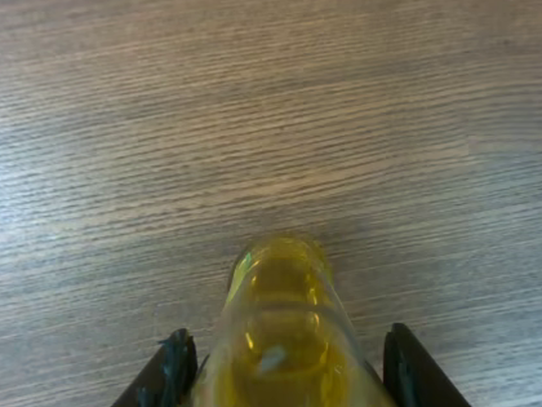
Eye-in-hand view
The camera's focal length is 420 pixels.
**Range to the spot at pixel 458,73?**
~201 millimeters

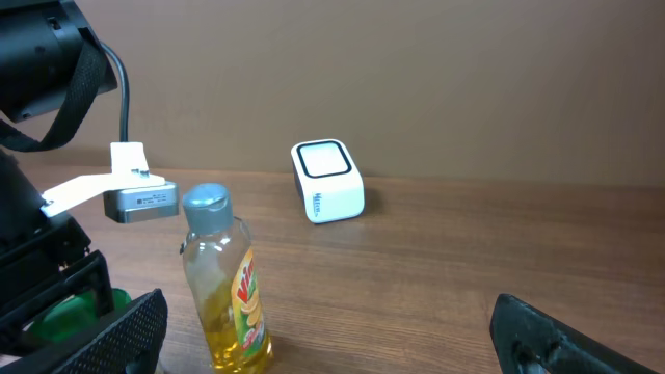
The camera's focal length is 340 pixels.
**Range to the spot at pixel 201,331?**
~324 millimeters

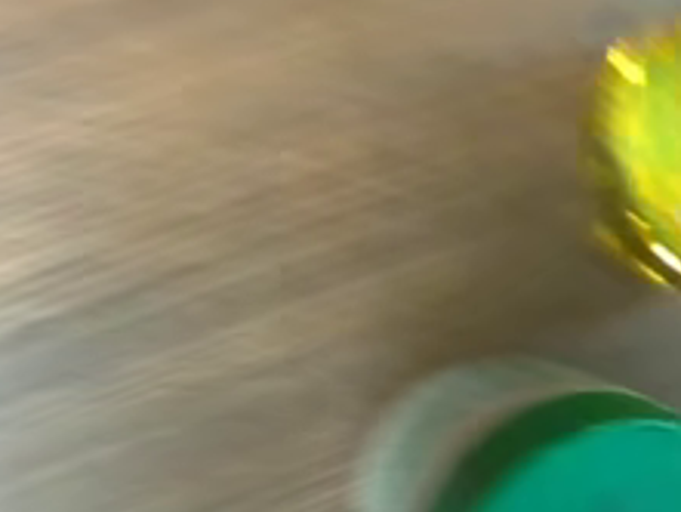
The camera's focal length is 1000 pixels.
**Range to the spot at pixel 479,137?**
~235 millimeters

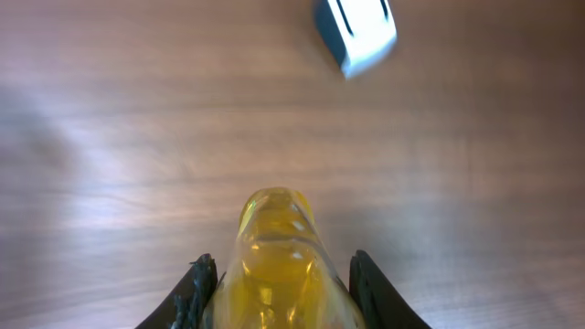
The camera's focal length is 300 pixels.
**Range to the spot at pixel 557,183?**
~519 millimeters

